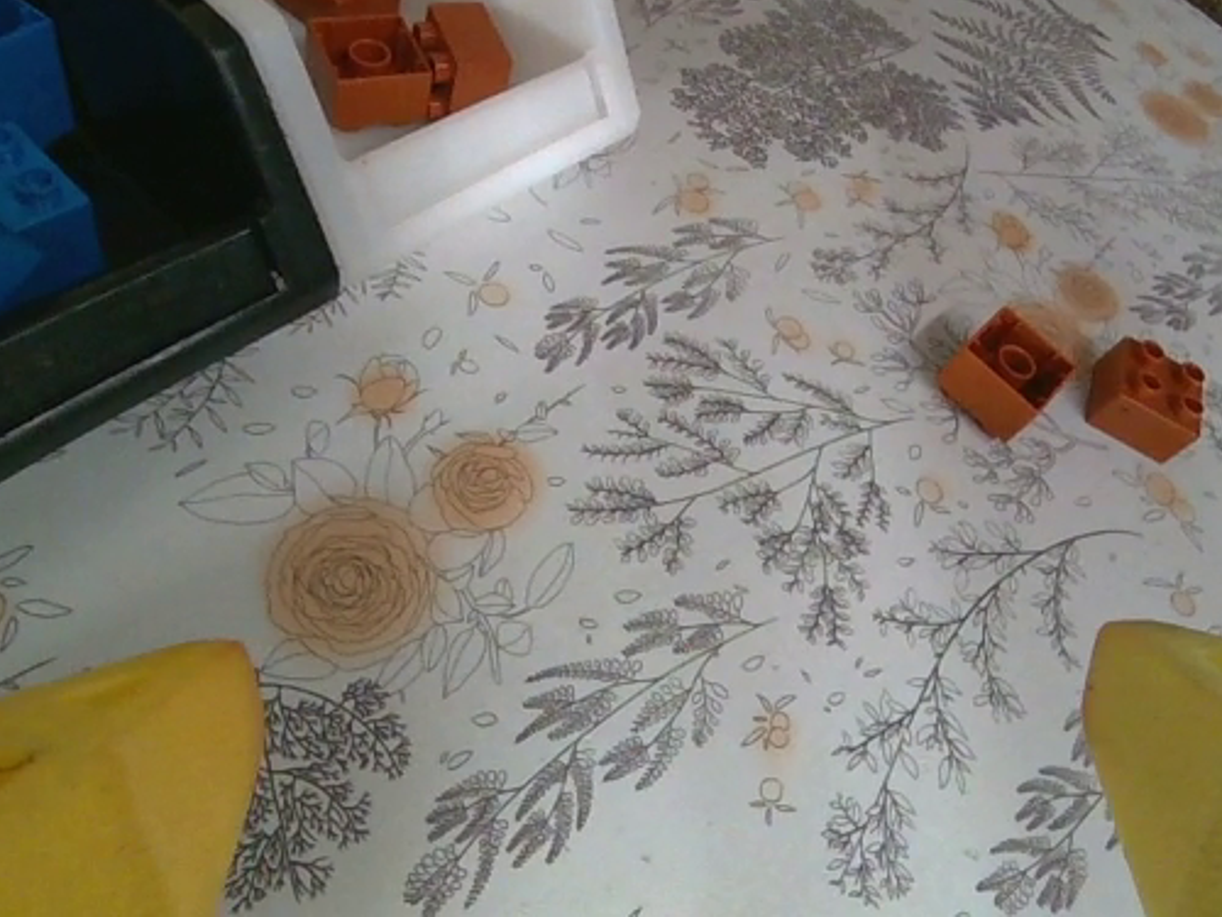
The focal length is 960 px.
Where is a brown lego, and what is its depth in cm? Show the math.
Position in the image: (1147, 397)
Edge pixels: (1125, 442), (1170, 358)
Apparent span = sqrt((1170 - 1125)^2 + (442 - 358)^2) = 95 px
Actual span ≈ 3.5 cm
Depth = focal length * actual span / apparent span = 960 * 3.5 / 95 = 35.4 cm
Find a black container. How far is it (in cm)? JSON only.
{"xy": [213, 243], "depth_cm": 22.0}
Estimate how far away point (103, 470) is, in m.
0.227
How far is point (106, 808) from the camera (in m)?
0.070
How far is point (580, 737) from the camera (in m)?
0.223
